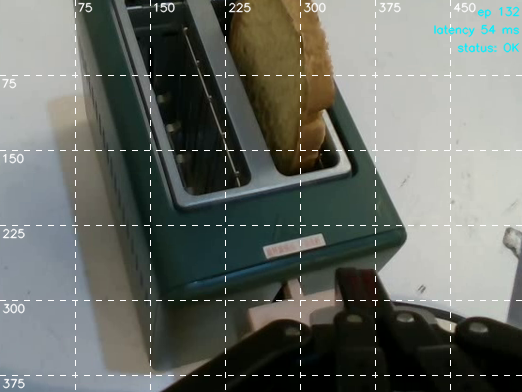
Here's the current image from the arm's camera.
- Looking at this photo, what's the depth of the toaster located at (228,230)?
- 10.2 in
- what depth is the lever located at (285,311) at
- 10.1 in
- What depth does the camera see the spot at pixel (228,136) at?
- 11.8 in
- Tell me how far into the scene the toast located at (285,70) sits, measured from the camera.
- 10.8 in
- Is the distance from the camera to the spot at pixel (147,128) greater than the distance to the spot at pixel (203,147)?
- no
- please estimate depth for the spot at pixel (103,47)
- 11.9 in
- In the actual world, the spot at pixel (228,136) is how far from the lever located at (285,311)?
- 3.9 in
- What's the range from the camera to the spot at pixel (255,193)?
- 10.6 in
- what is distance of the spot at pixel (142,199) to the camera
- 10.4 in
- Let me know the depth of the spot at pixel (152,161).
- 10.7 in
